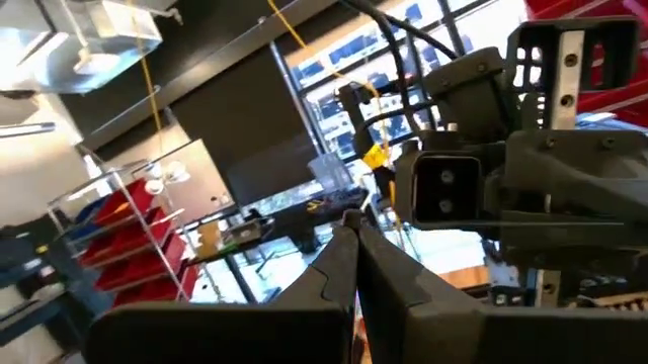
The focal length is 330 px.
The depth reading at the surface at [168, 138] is 3.95 metres.
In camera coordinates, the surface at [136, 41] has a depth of 3.27 metres.
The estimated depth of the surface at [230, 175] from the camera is 3.89 metres.
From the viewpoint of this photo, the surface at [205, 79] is 3.68 metres away.
